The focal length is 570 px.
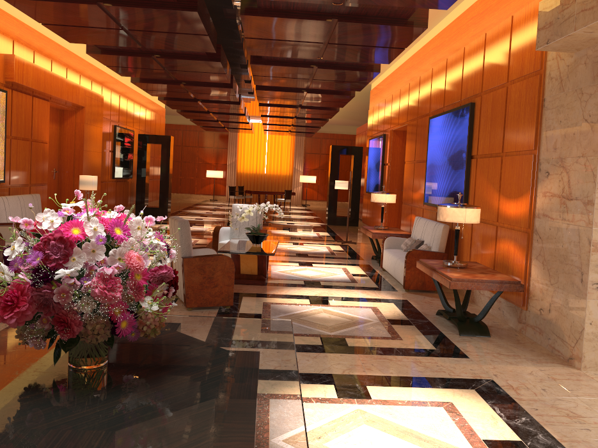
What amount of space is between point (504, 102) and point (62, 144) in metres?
9.57

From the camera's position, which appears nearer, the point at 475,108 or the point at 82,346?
the point at 82,346

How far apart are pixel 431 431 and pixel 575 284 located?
2253 millimetres

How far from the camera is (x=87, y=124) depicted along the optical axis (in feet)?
41.3

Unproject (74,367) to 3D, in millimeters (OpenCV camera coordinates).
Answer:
(-827, 530, 2113)

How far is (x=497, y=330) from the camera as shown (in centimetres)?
593

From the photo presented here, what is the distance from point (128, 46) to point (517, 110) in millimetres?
5598

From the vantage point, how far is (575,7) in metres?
4.37

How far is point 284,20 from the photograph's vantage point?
650cm

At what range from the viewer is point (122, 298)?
2.03 metres

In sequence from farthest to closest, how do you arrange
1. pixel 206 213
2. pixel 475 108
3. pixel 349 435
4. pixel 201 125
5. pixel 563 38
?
pixel 201 125, pixel 206 213, pixel 475 108, pixel 563 38, pixel 349 435

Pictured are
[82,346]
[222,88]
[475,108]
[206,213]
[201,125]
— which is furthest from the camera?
[201,125]

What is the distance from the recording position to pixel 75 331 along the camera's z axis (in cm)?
192

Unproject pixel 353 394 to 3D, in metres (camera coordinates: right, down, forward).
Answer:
(0.38, 1.19, 3.98)

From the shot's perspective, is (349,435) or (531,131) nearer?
(349,435)

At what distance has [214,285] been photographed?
6105 mm

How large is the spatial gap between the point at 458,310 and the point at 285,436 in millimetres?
4398

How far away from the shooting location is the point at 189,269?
235 inches

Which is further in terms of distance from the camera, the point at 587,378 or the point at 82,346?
the point at 587,378

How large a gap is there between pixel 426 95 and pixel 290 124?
11.3 metres

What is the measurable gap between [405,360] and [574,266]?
169cm

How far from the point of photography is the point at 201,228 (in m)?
14.6

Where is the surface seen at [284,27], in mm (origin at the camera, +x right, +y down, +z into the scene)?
(-178, -2382, 6783)
